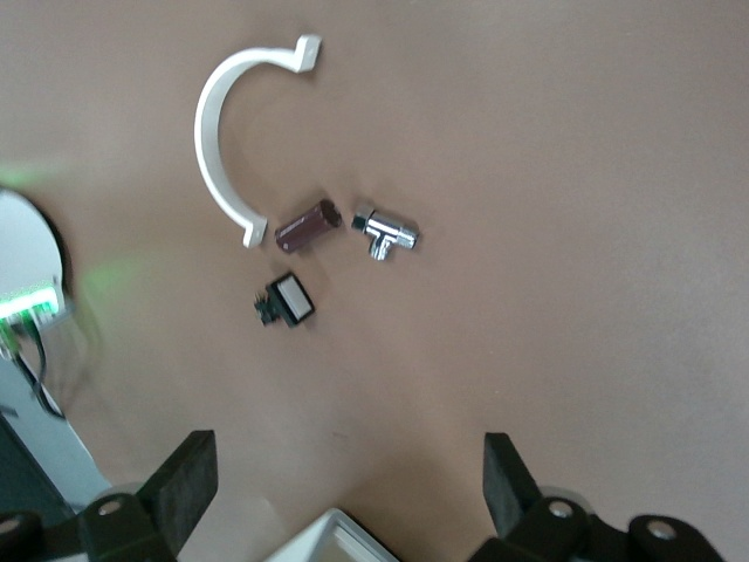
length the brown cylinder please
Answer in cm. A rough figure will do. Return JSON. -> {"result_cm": 7}
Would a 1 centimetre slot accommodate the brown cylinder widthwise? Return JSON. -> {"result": false}
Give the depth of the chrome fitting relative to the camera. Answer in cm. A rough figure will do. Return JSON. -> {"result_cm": 40}
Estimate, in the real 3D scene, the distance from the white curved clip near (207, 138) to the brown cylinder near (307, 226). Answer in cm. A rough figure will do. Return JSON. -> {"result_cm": 13}
